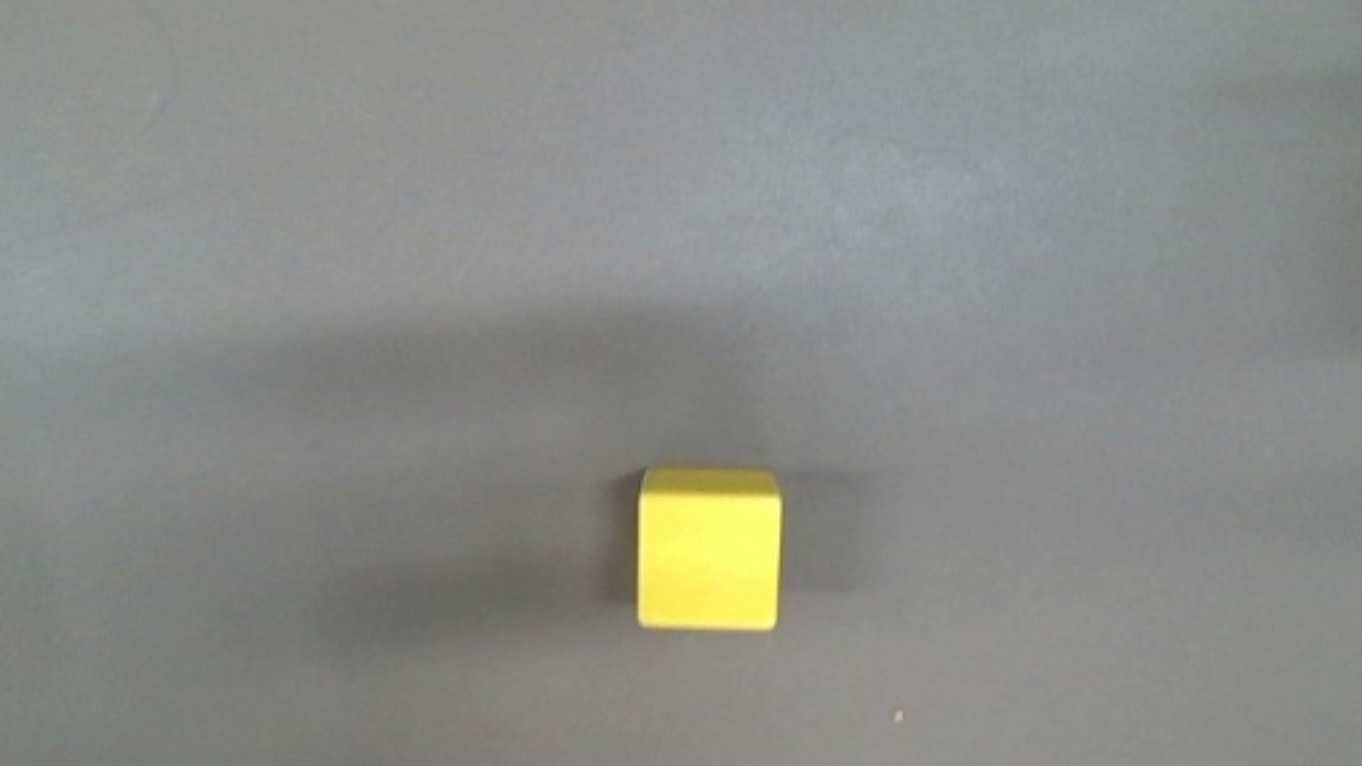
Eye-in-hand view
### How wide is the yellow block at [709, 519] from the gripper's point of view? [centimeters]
~4.9 centimeters

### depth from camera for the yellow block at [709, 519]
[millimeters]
~365 millimeters

